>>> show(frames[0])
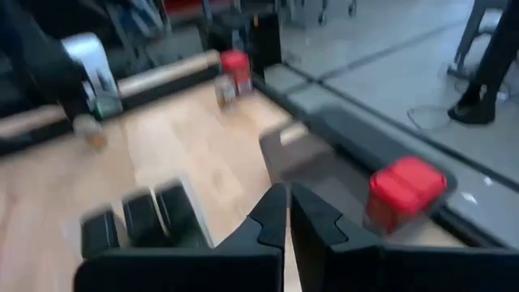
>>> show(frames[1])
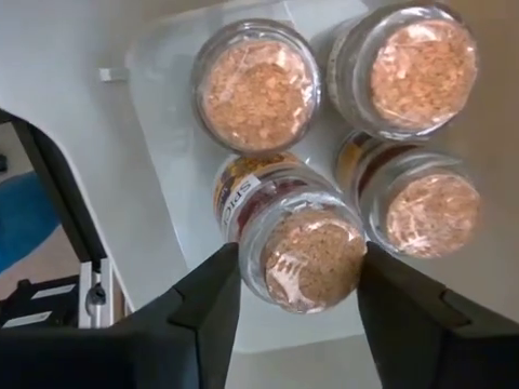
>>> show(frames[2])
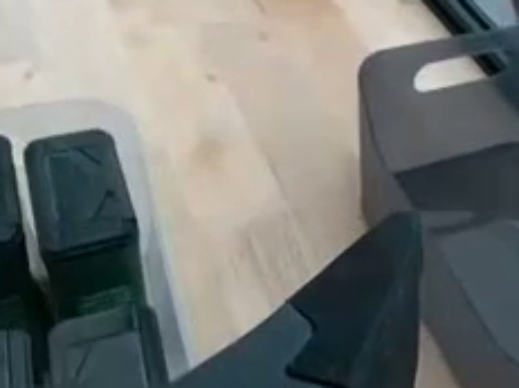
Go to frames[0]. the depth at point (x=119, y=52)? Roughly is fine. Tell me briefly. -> Somewhere near 9 feet.
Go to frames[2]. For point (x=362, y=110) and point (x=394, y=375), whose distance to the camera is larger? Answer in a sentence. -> Point (x=362, y=110) lies farther out.
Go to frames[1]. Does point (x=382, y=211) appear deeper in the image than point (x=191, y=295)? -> Yes.
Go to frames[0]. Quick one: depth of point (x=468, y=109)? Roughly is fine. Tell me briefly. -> Somewhere near 6 feet.
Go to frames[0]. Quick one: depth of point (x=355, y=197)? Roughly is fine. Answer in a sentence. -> I'd say 1 foot.
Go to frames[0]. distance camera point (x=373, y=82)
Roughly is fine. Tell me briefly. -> Around 8 feet.
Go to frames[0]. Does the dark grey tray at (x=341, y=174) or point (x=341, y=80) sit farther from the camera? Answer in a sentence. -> Point (x=341, y=80), it's more distant.
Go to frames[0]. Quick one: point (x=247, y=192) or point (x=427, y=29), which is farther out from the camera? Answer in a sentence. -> I think point (x=427, y=29).
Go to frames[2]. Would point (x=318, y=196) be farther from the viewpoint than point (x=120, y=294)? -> Yes.
